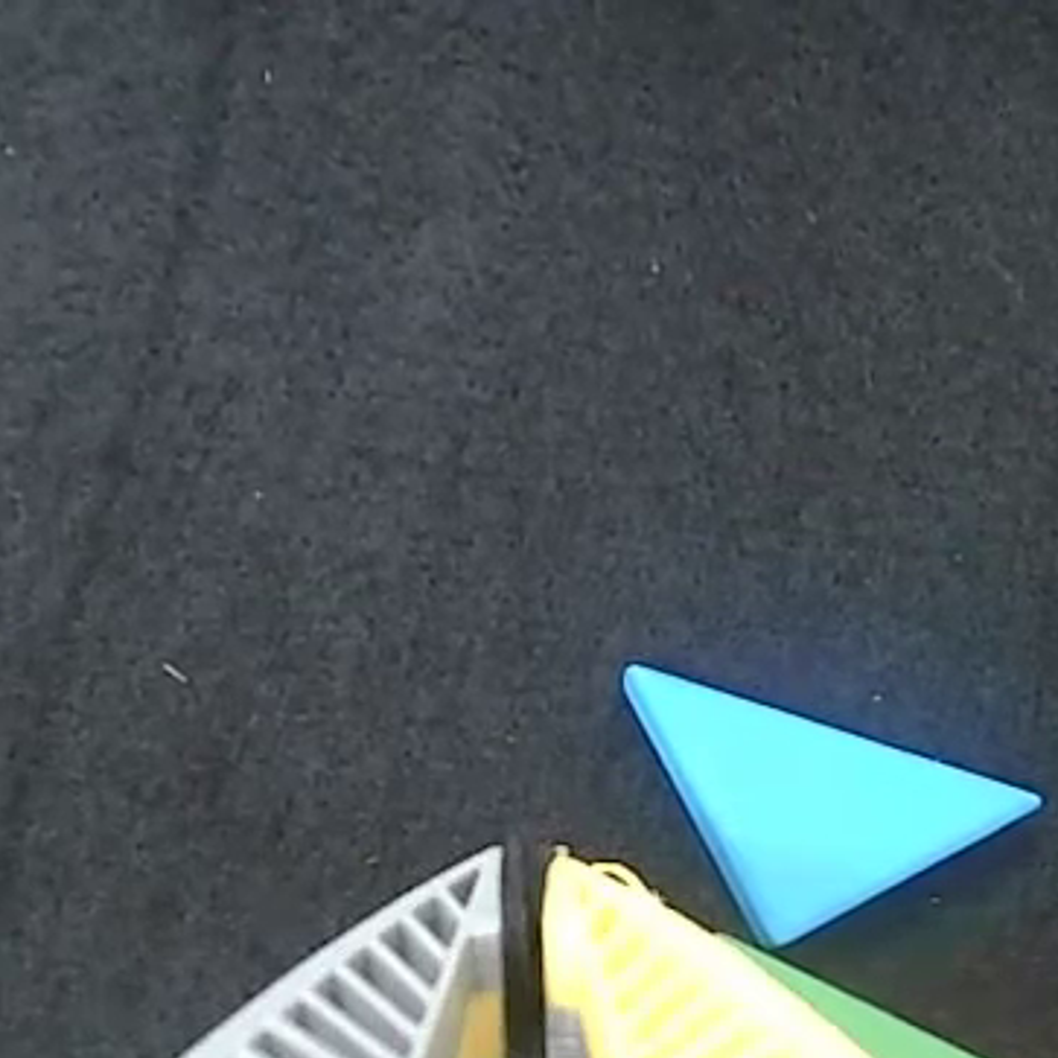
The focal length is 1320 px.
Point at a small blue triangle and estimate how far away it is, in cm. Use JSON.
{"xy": [817, 817], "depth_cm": 14.1}
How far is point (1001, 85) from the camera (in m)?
0.172
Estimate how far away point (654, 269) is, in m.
0.163
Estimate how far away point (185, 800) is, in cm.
14.5
